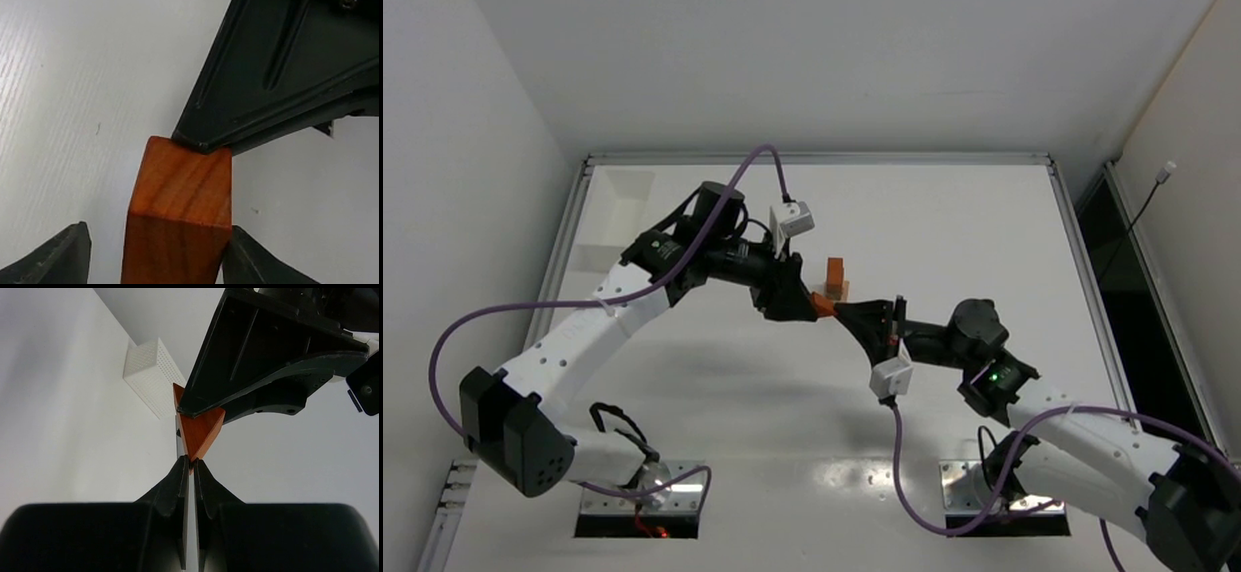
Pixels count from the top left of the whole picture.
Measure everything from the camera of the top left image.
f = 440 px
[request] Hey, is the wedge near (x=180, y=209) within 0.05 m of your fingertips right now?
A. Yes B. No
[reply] A
